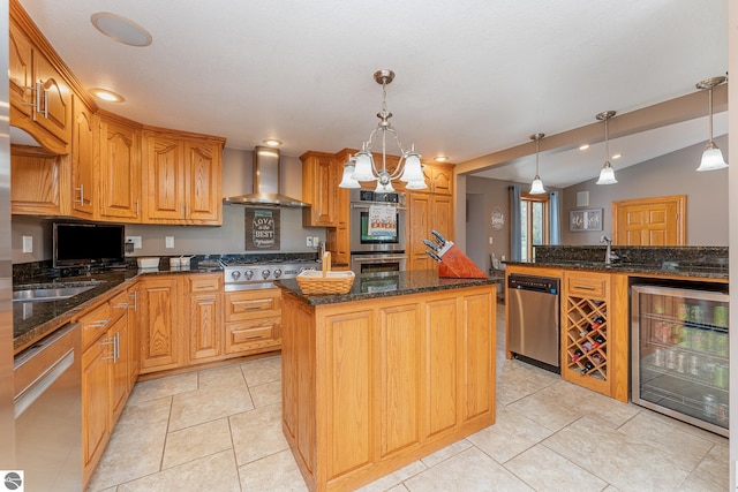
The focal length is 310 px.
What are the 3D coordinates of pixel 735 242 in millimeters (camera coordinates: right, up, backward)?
(1427, 13, -1214)

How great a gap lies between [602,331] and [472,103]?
6.80ft

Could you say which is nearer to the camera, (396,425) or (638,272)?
(396,425)

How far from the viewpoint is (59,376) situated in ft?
3.81

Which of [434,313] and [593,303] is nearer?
[434,313]

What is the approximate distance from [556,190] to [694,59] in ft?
19.4

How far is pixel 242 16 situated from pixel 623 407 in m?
3.40

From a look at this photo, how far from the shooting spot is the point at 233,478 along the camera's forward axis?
1575 millimetres

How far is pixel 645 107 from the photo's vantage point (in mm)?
2600

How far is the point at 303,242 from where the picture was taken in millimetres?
4082

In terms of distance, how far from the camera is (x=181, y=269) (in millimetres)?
3000

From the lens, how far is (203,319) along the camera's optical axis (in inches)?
114

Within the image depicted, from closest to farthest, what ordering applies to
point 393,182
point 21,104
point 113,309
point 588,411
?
point 21,104
point 113,309
point 588,411
point 393,182

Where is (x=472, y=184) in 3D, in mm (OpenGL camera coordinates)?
(1989, 1178, -6000)

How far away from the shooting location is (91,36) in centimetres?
164

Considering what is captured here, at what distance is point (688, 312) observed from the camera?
2.09m

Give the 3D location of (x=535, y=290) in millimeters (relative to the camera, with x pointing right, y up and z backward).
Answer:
(1527, -412, -2854)

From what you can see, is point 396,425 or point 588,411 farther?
point 588,411

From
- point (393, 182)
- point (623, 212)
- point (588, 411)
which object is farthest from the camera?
point (623, 212)

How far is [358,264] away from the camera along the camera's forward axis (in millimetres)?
3736

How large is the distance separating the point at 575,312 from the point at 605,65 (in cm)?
187

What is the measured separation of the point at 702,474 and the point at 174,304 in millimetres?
3677

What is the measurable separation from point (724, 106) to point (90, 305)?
4148mm
